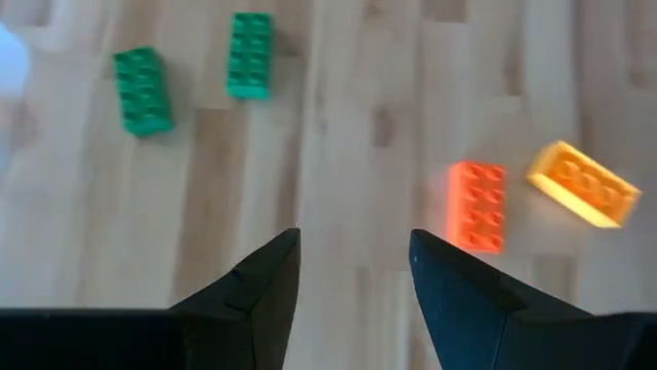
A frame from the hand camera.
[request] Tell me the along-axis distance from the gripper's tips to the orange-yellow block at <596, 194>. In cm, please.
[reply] approximately 12.5 cm
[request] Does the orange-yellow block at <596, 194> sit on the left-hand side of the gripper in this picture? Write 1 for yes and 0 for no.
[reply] 0
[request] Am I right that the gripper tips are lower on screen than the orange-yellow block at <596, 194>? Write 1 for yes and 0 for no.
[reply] 1
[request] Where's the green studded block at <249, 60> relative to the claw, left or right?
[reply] left
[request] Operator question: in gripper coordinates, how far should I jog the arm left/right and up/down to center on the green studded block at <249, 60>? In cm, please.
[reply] left 7.2 cm / up 6.1 cm
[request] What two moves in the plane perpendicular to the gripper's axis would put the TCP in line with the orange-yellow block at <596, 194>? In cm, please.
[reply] right 18.0 cm / down 3.0 cm
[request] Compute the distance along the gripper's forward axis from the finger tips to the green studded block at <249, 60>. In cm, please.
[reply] approximately 17.2 cm
